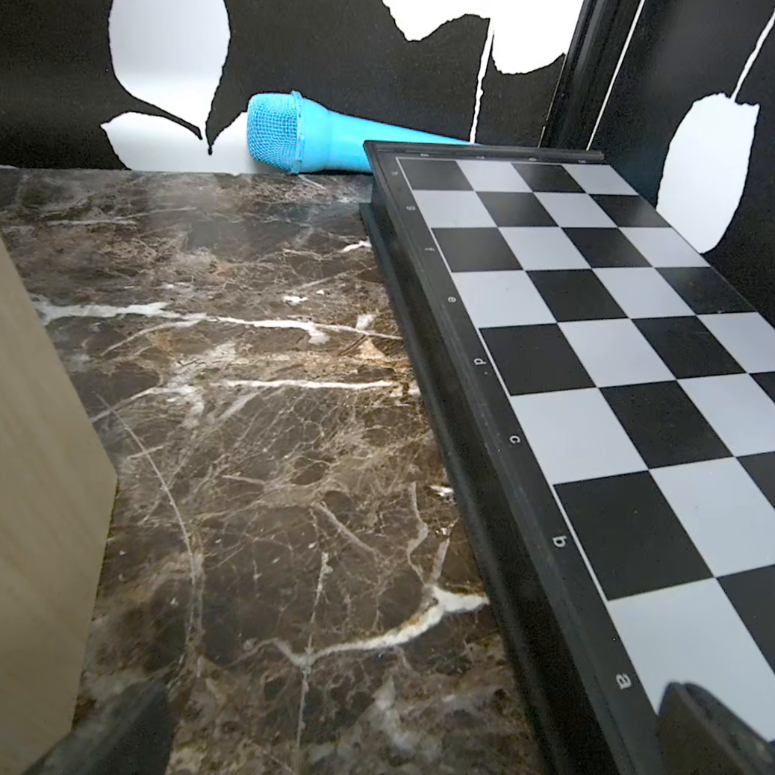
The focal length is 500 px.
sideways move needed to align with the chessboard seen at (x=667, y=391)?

Roughly 0.11 m right.

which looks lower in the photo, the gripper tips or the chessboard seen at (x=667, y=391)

In the photo, the gripper tips appear lower than the chessboard seen at (x=667, y=391).

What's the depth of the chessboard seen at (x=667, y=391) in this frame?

The camera is 0.21 m from the chessboard seen at (x=667, y=391).

